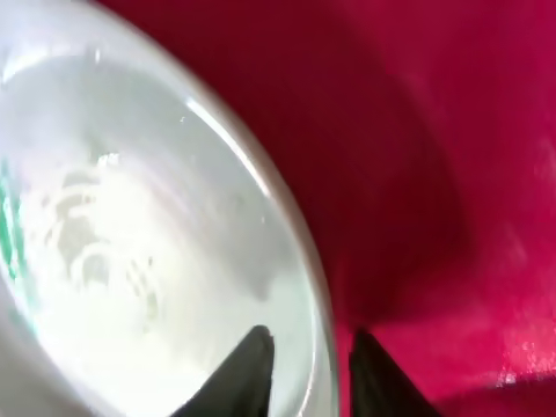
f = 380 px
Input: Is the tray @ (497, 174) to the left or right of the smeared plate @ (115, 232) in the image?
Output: right
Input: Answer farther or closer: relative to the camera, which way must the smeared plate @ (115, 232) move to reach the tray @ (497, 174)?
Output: closer
